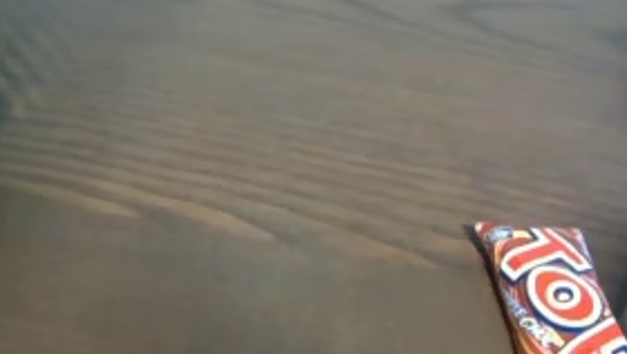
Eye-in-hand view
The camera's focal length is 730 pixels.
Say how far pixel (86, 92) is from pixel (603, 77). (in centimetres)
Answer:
31.7 centimetres or so.
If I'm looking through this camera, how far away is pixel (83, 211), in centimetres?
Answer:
About 31.9 centimetres from the camera.
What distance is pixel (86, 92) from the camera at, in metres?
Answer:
Maybe 0.387 metres.
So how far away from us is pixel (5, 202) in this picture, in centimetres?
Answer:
Around 31.7 centimetres.
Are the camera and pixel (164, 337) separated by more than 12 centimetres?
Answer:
Yes
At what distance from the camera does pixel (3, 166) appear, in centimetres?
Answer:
Roughly 33.4 centimetres.
